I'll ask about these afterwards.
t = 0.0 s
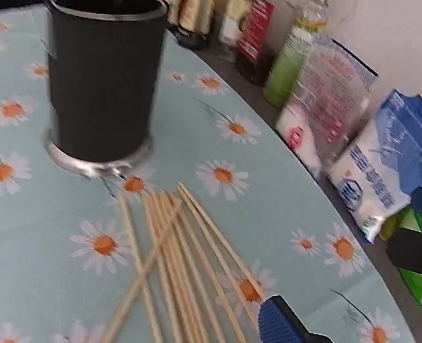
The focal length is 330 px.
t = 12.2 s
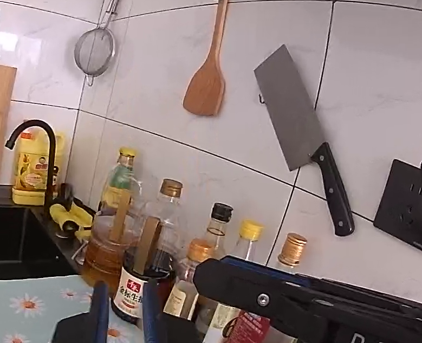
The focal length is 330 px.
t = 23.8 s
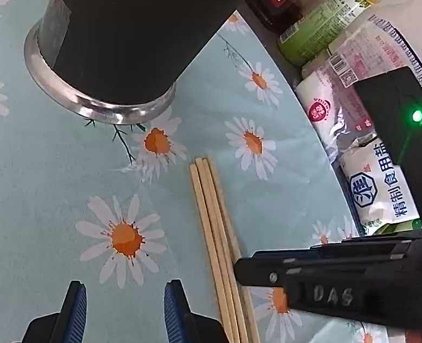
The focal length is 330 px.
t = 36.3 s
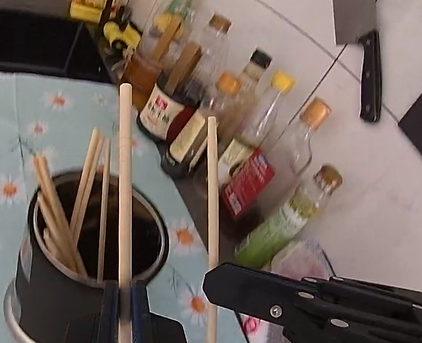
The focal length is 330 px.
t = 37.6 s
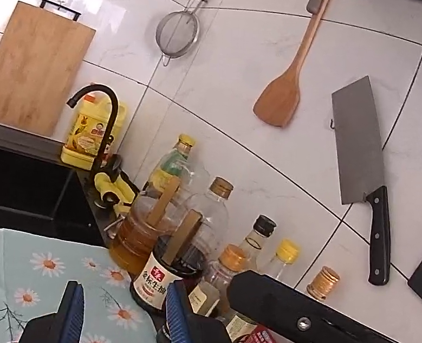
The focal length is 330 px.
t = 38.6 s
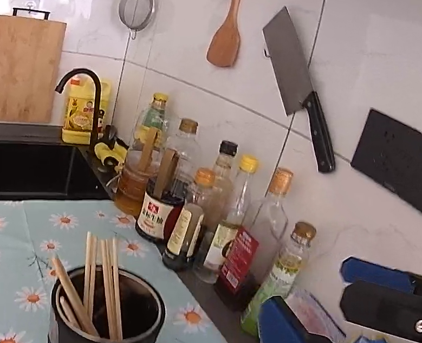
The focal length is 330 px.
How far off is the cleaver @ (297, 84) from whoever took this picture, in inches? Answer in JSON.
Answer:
{"value_in": 21.1}
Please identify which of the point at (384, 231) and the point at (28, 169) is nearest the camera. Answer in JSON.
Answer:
{"value": "point at (384, 231)"}
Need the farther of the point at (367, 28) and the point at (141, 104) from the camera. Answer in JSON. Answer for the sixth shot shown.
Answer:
{"value": "point at (141, 104)"}
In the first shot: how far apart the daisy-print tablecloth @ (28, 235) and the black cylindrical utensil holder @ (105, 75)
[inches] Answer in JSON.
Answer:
{"value_in": 5.9}
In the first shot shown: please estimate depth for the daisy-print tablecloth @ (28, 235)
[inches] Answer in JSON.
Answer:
{"value_in": 9.9}
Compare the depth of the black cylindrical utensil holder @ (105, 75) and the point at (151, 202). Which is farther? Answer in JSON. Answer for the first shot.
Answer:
{"value": "point at (151, 202)"}
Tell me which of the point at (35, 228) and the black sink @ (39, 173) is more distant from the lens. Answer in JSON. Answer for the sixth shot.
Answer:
{"value": "black sink @ (39, 173)"}
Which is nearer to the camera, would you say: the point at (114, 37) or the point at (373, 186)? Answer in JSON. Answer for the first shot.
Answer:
{"value": "point at (114, 37)"}
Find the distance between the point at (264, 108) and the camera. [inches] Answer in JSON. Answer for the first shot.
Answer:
{"value_in": 20.1}
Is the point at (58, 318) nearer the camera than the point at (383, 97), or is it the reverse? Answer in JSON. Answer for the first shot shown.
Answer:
{"value": "point at (58, 318)"}
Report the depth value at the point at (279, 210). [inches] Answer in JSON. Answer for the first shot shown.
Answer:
{"value_in": 14.3}
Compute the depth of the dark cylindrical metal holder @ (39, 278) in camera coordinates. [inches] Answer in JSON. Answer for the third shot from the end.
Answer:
{"value_in": 7.7}
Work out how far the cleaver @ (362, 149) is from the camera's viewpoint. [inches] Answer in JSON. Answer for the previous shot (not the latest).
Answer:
{"value_in": 17.8}
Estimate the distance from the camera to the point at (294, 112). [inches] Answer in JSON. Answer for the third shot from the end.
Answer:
{"value_in": 20.6}
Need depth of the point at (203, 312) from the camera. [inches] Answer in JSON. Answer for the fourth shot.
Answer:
{"value_in": 16.2}
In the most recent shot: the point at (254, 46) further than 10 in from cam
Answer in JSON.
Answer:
{"value": true}
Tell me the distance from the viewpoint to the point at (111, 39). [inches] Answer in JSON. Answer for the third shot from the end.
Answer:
{"value_in": 33.4}
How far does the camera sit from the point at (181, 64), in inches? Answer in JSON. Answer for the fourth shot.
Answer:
{"value_in": 21.3}
